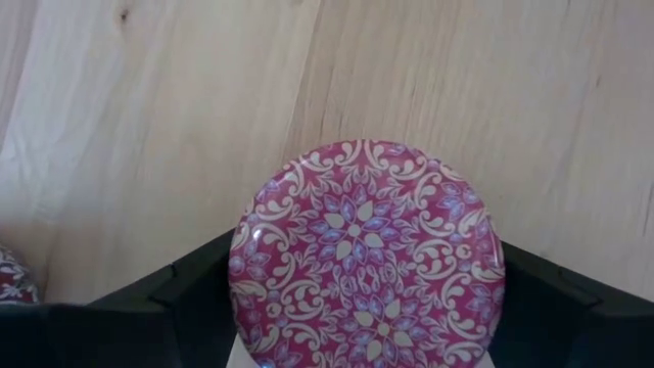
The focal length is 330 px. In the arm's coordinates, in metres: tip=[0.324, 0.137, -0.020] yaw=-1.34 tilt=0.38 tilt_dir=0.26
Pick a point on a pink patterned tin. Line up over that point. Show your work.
Pink patterned tin: pixel (367, 250)
Spot straight below the gripper: (357, 238)
Error right in the image ≈ -0.001 m
Error up in the image ≈ 0.002 m
Image right, in the arm's axes = (cos(yaw), sin(yaw)) = (cos(-1.34), sin(-1.34)) = (0.229, -0.973)
Image up, in the arm's axes = (-sin(yaw), cos(yaw)) = (0.973, 0.229)
Move = error right · image right + error up · image up = -0.001 · (0.229, -0.973) + 0.002 · (0.973, 0.229) = (0.002, 0.001) m
New position = tip + move = (0.324, 0.137) + (0.002, 0.001) = (0.326, 0.138) m
Distance to move = √(0.002² + 0.001²) = 0.002 m
Lined up already (within 0.02 m)? 0.002 < 0.02, so yes
